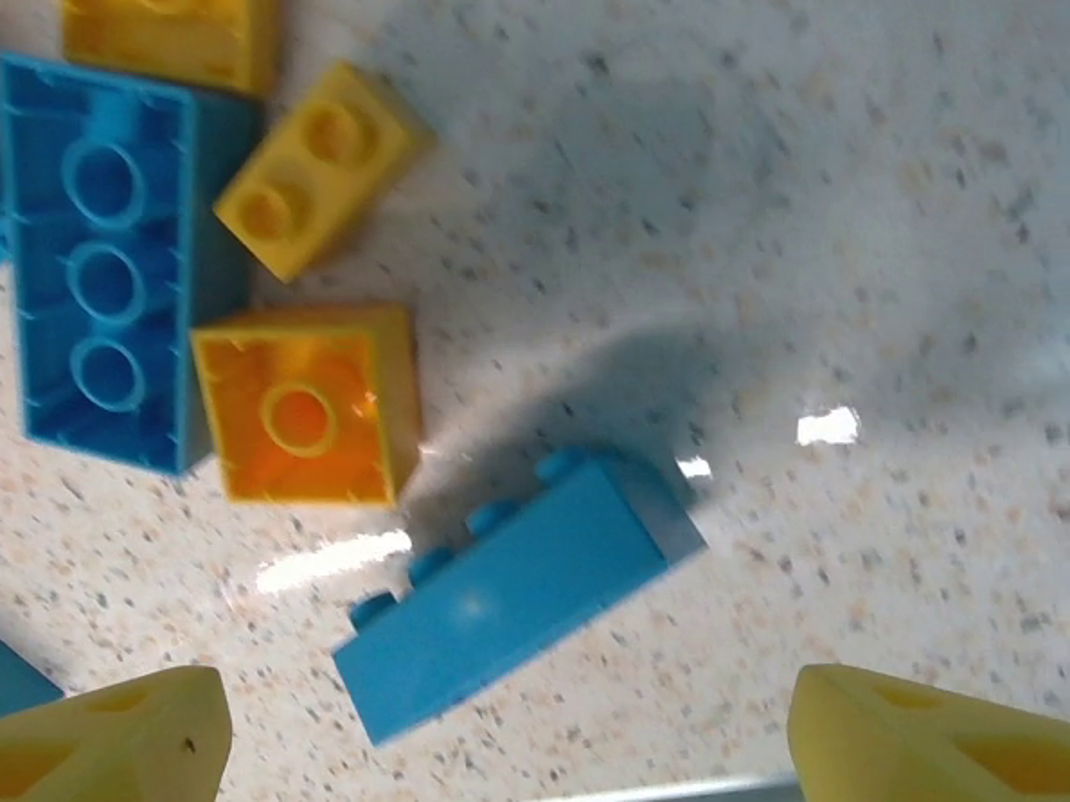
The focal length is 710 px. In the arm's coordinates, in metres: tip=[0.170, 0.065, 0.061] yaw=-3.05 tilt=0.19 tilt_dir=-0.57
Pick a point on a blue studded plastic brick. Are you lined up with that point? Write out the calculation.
Blue studded plastic brick: at (117, 162)
Going straight down, the gripper lands at: (526, 612)
Offset right in the picture ≈ -0.068 m
Offset up in the picture ≈ 0.069 m
Picture right, in the arm's axes = (cos(yaw), sin(yaw)) = (cos(-3.05), sin(-3.05)) = (-0.996, -0.091)
Picture up, in the arm's axes = (-sin(yaw), cos(yaw)) = (0.091, -0.996)
Move = offset right × picture right + offset up × picture up = -0.068 × (-0.996, -0.091) + 0.069 × (0.091, -0.996) = (0.074, -0.063) m
New position = tip + move = (0.170, 0.065) + (0.074, -0.063) = (0.244, 0.002) m
Distance to move = √(0.074² + (-0.063)²) = 0.097 m
Lined up (within 0.02 m)? 0.097 ≥ 0.02, so no
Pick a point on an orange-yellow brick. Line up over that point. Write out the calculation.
Orange-yellow brick: at (209, 44)
Going straight down, the gripper lands at: (526, 612)
Offset right in the picture ≈ -0.052 m
Offset up in the picture ≈ 0.086 m
Picture right, in the arm's axes = (cos(yaw), sin(yaw)) = (cos(-3.05), sin(-3.05)) = (-0.996, -0.091)
Picture up, in the arm's axes = (-sin(yaw), cos(yaw)) = (0.091, -0.996)
Move = offset right × picture right + offset up × picture up = -0.052 × (-0.996, -0.091) + 0.086 × (0.091, -0.996) = (0.060, -0.081) m
New position = tip + move = (0.170, 0.065) + (0.060, -0.081) = (0.230, -0.016) m
Distance to move = √(0.060² + (-0.081)²) = 0.101 m
Lined up to begin with (within 0.02 m)? 0.101 ≥ 0.02, so no
